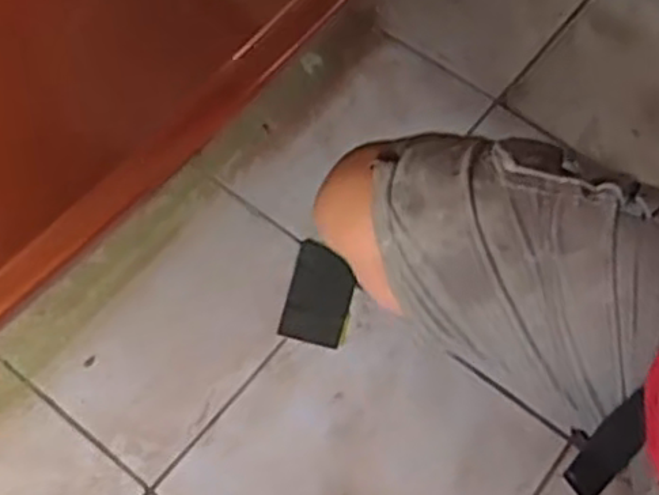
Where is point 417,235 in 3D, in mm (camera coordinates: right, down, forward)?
(68, -9, 650)

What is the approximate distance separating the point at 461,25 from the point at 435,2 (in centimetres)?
5.0

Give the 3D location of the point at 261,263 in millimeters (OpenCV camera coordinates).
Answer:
(-78, 18, 976)

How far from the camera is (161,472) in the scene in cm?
85.5

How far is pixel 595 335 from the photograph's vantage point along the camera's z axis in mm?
597

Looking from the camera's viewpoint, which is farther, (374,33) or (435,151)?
(374,33)

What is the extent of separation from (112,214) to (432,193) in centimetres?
23.9

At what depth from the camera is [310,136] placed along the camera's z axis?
1.016 metres

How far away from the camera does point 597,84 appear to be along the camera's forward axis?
3.489 feet

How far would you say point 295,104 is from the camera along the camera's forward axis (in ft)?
3.489

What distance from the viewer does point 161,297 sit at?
37.73 inches

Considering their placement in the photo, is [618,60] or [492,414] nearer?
[492,414]

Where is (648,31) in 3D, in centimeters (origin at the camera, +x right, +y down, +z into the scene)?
(41.9, -28.3, 109.5)

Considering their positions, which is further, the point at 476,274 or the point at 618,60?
the point at 618,60

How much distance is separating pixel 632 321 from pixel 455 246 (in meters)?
0.138

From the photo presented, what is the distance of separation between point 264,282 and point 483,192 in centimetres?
38.2

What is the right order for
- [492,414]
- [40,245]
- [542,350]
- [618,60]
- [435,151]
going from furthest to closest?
[618,60] > [492,414] > [435,151] > [542,350] > [40,245]

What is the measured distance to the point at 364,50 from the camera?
3.617 ft

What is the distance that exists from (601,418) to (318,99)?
1.954 feet

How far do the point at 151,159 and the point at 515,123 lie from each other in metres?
0.578

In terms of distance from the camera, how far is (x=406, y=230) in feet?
2.155

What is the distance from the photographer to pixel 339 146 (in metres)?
1.012

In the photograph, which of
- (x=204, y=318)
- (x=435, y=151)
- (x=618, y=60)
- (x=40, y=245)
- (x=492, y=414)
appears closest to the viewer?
(x=40, y=245)
